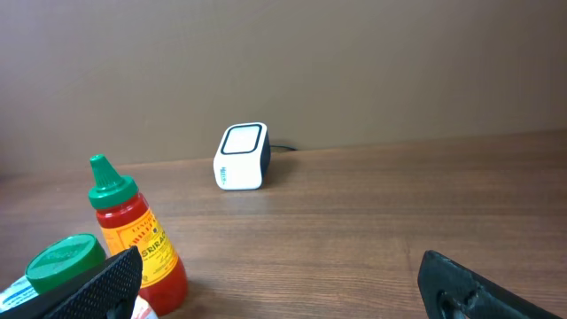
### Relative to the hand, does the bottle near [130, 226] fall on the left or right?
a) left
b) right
a

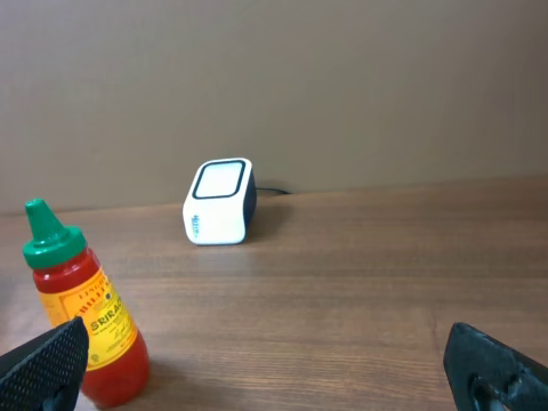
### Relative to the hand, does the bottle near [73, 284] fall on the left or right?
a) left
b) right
a

